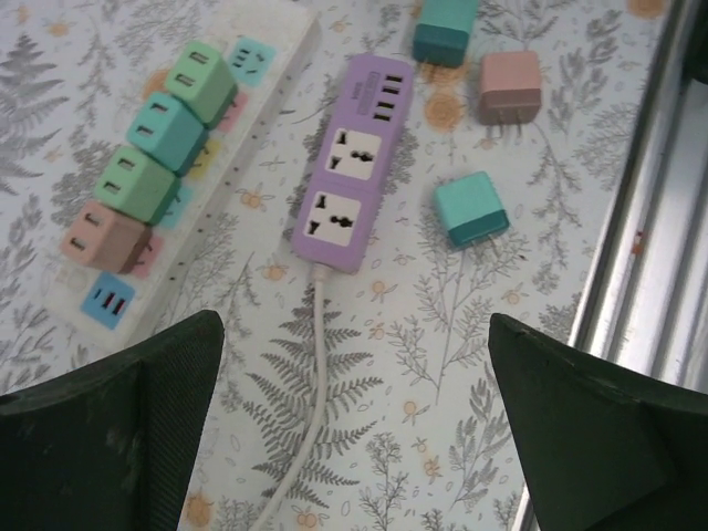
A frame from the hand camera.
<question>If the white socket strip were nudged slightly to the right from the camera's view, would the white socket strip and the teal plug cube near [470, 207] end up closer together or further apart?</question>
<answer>closer together</answer>
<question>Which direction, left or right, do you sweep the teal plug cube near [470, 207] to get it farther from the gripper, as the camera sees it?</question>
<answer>right</answer>
